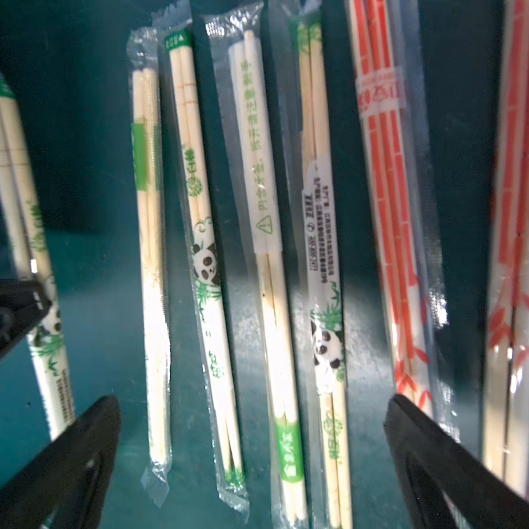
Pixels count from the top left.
Sideways distance, fingertips to the solid green label located at (288, 441), in inches?
right by 0.8 inches
What vertical correction in the tool frame aligns the tool tip with the solid green label located at (288, 441)?
1: up by 1.8 inches
2: down by 1.8 inches
2: down by 1.8 inches
Along the approach vector, what's the offset from the TCP to the solid green label located at (288, 441), in inches?
1.0 inches
